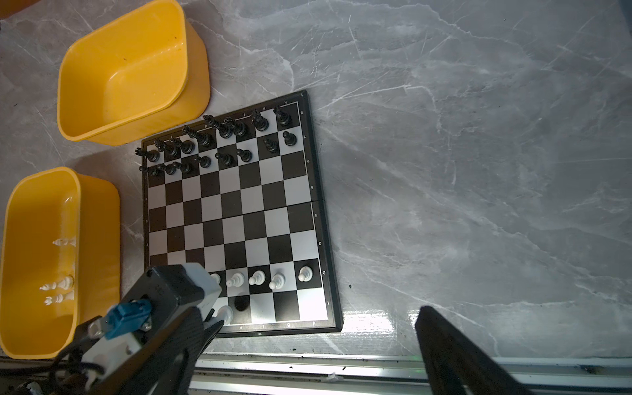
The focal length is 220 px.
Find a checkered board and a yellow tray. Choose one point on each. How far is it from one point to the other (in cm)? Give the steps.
Checkered board: pixel (235, 218), depth ≈ 30.0 cm
Yellow tray: pixel (135, 87), depth ≈ 39.8 cm
Gap in the image plane ≈ 29.8 cm
Depth gap = 39.8 - 30.0 = 9.8 cm
Total distance = √(gap in the image plane² + depth gap²) = √(29.8² + 9.8²) = 31.4 cm
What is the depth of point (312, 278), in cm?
26.5
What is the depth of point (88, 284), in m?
0.31
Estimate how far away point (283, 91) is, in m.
0.33
